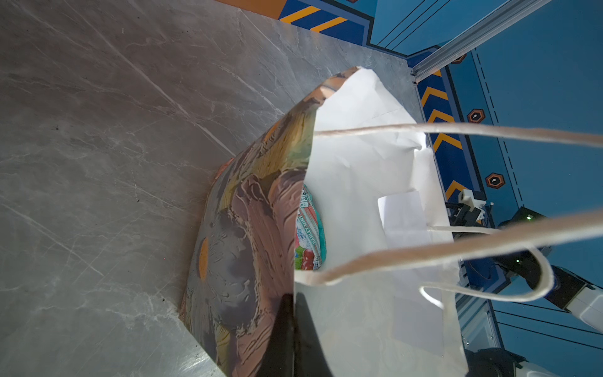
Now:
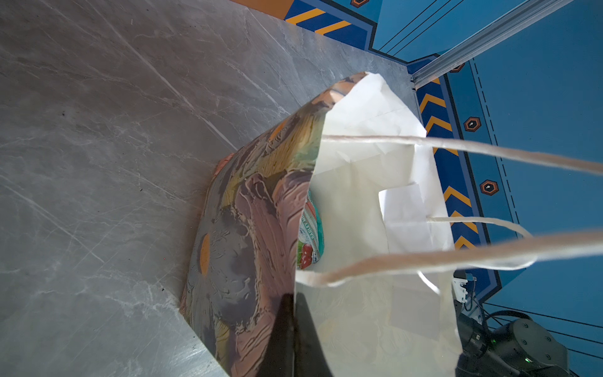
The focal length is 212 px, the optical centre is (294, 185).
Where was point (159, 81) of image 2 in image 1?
[152, 90]
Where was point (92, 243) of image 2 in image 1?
[91, 257]
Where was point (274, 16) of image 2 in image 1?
[268, 16]
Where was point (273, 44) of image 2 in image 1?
[267, 45]
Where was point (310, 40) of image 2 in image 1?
[306, 38]
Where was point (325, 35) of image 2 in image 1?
[321, 32]
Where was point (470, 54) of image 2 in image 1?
[472, 44]
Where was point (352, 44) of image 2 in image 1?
[349, 40]
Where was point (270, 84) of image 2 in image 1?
[266, 86]
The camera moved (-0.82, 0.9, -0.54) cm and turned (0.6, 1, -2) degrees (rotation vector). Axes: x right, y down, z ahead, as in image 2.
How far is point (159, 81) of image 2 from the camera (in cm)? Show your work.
In image 1: (152, 90)
Lens distortion: small, but non-square pixels can throw off triangulation
Estimated depth ≈ 31.9 cm
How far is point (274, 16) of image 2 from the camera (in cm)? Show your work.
In image 1: (268, 16)
Lens distortion: small, but non-square pixels can throw off triangulation
Estimated depth ≈ 46.0 cm
